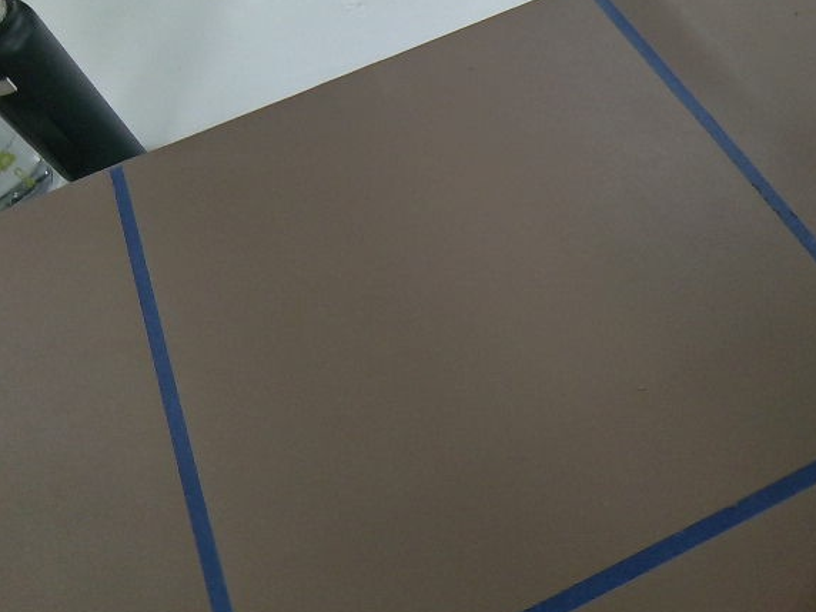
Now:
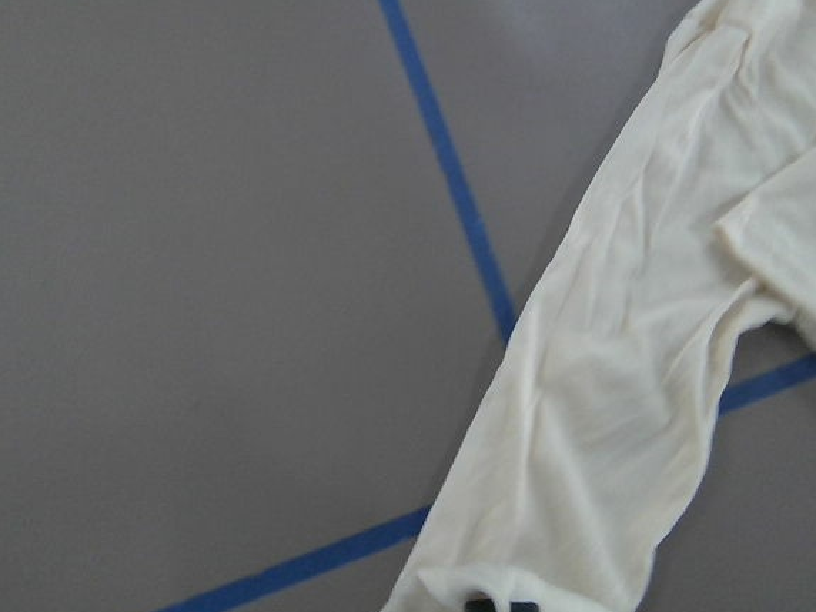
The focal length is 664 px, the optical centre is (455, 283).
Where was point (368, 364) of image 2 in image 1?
[767, 348]
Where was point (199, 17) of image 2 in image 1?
[560, 129]
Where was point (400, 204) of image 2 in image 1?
[751, 234]
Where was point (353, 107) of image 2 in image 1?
[692, 173]
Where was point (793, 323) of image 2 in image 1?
out of view
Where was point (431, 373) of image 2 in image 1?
out of view
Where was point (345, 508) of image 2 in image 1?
[786, 453]
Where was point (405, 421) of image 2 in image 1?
[810, 385]
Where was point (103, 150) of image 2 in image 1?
[519, 225]
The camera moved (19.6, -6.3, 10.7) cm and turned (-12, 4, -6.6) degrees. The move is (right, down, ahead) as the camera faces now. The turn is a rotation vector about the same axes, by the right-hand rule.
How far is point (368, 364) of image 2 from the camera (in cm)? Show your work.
Same point in image 1: (767, 348)
Lens distortion: small
With the camera's turn undone = (767, 348) rotated by (12, -4, 6.6) degrees = (710, 241)
Shift in x = 710 - 368 = 342 px
Pixels from centre = 710 - 455 = 255 px
Depth = (focal length * move right - pixels from centre * move ahead) / shift = (664 * 19.6 - 255 * 10.7) / 342 = (13014.4 - 2728.5) / 342 = 10285.9 / 342 = 30.1 cm
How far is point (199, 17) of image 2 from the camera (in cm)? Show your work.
Same point in image 1: (560, 129)
Lens distortion: small
With the camera's turn undone = (560, 129) rotated by (12, -4, 6.6) degrees = (545, -13)
Shift in x = 545 - 199 = 346 px
Pixels from centre = 545 - 455 = 90 px
Depth = (focal length * move right - pixels from centre * move ahead) / shift = (664 * 19.6 - 90 * 10.7) / 346 = (13014.4 - 963) / 346 = 12051.4 / 346 = 34.8 cm
